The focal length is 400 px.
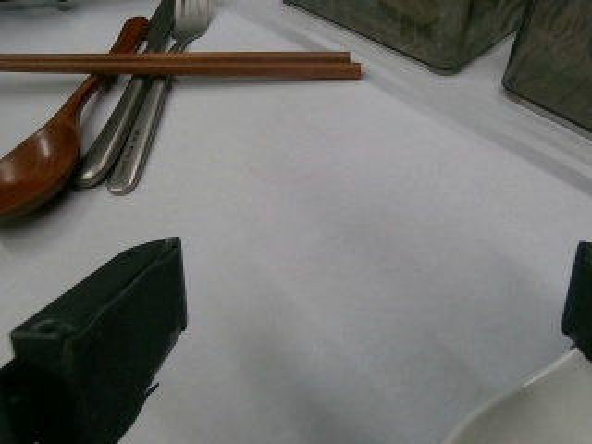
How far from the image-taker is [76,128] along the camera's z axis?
0.666 ft

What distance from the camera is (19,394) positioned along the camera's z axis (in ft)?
0.181

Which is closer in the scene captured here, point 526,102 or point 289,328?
point 289,328

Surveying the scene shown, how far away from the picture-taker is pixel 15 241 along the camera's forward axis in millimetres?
177

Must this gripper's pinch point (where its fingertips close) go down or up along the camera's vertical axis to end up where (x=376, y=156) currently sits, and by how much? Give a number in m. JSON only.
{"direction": "up", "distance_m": 0.036}

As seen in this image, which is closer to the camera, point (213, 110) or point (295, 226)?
point (295, 226)

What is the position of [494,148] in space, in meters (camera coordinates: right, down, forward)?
(0.087, -0.032, 0.169)

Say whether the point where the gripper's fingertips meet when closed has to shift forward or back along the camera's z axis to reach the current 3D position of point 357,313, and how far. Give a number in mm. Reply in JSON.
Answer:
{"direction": "forward", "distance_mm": 22}

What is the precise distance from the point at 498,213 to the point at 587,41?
75mm

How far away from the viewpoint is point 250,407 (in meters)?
0.121

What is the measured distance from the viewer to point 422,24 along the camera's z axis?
196 millimetres

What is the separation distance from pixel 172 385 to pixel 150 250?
0.068 meters

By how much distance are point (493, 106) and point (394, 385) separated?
141 mm

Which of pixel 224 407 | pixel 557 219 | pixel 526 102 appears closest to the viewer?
pixel 224 407

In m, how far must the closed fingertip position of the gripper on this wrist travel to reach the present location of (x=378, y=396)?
0.046

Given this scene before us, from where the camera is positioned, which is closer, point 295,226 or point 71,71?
point 295,226

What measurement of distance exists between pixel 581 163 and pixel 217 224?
15.3cm

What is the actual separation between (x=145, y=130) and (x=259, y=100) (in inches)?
2.31

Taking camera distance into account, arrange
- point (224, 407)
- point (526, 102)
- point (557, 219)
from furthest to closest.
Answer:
point (526, 102)
point (557, 219)
point (224, 407)

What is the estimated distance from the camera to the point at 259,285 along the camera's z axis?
0.146m

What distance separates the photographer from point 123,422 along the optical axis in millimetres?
66

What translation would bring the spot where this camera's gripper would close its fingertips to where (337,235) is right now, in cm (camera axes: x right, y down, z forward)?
(-0.3, -0.1, 4.3)

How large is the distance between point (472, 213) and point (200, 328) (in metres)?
0.108

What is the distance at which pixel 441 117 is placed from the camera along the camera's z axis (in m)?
0.186

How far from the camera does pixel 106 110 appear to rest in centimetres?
22.4

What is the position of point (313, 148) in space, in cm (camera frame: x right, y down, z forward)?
(0.8, -3.4, 18.5)

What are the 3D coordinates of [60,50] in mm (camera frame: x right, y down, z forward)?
(-154, -113, 278)
